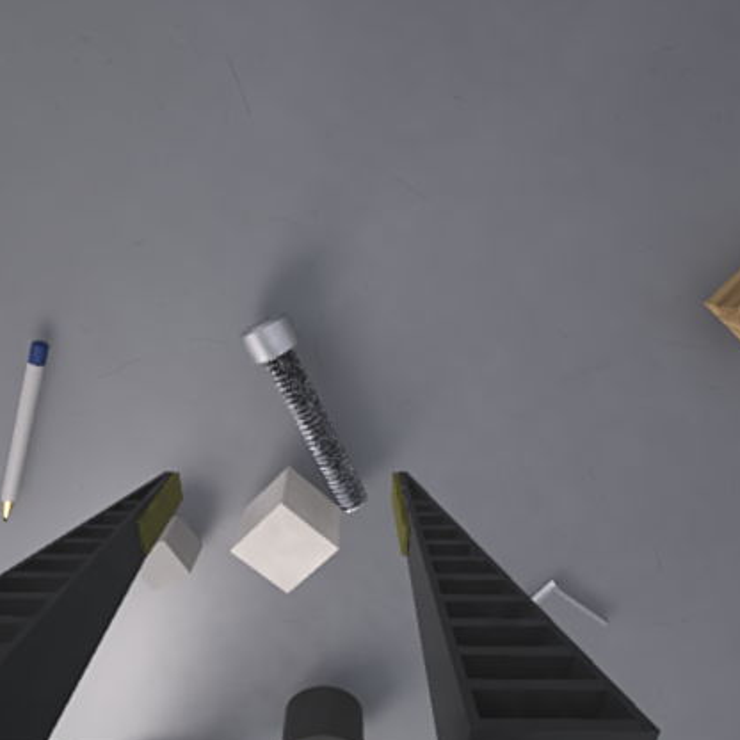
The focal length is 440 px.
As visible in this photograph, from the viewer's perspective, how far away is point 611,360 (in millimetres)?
227

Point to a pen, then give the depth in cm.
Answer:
(24, 424), 20.7 cm

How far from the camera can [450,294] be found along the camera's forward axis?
0.700ft

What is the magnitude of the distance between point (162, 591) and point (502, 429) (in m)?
0.216

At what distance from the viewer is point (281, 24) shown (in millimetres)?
182

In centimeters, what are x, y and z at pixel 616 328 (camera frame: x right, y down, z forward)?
(11.7, -1.8, 22.3)

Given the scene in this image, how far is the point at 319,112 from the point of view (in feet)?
0.625

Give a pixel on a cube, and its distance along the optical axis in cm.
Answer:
(287,530), 19.9 cm

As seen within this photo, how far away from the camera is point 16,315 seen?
0.201 metres

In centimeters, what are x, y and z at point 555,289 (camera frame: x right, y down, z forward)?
(8.5, -3.5, 21.6)

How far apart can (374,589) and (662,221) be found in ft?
0.775

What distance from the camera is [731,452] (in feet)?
0.807

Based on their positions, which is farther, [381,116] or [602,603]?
[602,603]

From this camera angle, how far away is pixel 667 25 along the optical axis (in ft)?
0.634

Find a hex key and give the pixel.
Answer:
(568, 598)

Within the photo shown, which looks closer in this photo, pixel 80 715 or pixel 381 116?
pixel 381 116

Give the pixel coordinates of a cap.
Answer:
[322, 721]

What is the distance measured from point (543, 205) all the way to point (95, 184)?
19.3 cm

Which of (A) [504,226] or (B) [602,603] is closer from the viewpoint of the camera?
(A) [504,226]

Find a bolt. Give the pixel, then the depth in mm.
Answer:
(305, 404), 203 mm

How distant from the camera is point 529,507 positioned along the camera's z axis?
0.247 m

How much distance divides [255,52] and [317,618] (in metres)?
0.286
